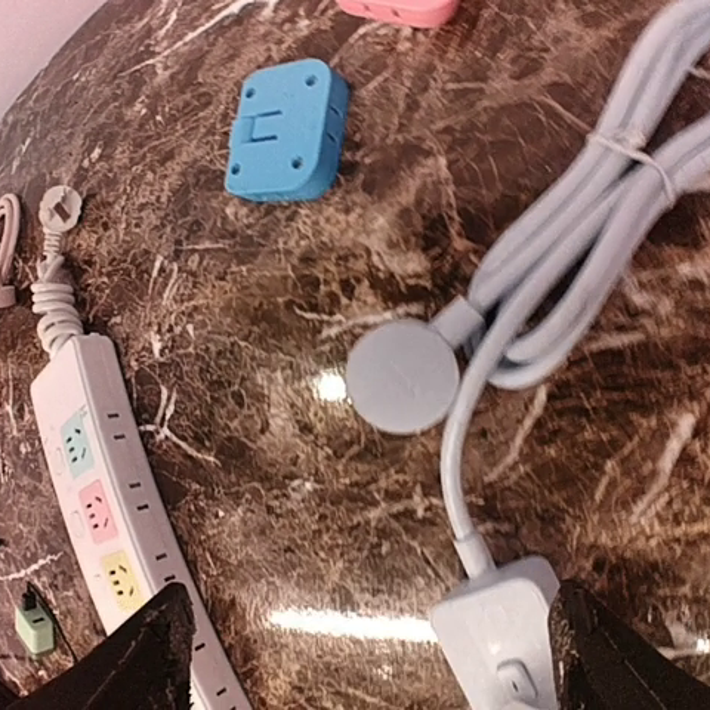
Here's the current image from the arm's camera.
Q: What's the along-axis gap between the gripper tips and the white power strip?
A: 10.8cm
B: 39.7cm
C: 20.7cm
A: A
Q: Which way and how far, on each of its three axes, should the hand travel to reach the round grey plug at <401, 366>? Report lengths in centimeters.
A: right: 0.9cm, then up: 1.5cm, then forward: 8.1cm
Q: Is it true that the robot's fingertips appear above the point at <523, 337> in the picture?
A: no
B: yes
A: A
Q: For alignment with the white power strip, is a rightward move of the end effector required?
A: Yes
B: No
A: B
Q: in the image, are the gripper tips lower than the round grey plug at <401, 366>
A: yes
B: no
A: A
